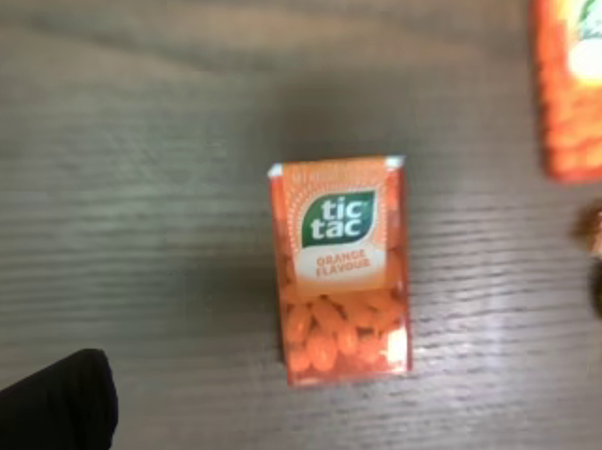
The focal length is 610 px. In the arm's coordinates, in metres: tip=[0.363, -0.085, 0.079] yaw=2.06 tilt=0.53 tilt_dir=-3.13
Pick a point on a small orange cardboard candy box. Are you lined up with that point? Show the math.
Small orange cardboard candy box: pixel (338, 197)
Going straight down, the gripper lands at: (340, 295)
Offset right in the image ≈ -0.002 m
Offset up in the image ≈ 0.027 m
Image right, in the arm's axes = (cos(yaw), sin(yaw)) = (cos(2.06), sin(2.06)) = (-0.470, 0.883)
Image up, in the arm's axes = (-sin(yaw), cos(yaw)) = (-0.883, -0.470)
Move = offset right × image right + offset up × image up = -0.002 × (-0.470, 0.883) + 0.027 × (-0.883, -0.470) = (-0.023, -0.014) m
Target = tip + move = (0.363, -0.085) + (-0.023, -0.014) = (0.340, -0.099) m
Length of the move = √((-0.023)² + (-0.014)²) = 0.027 m
Lined up (within 0.02 m)? 0.027 ≥ 0.02, so no
